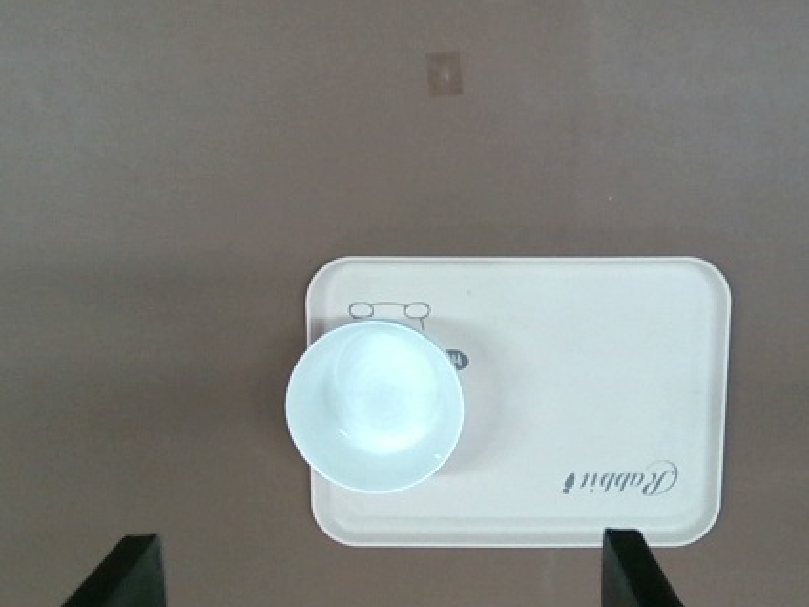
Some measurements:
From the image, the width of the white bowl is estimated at 119 mm.
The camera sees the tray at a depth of 544 mm.
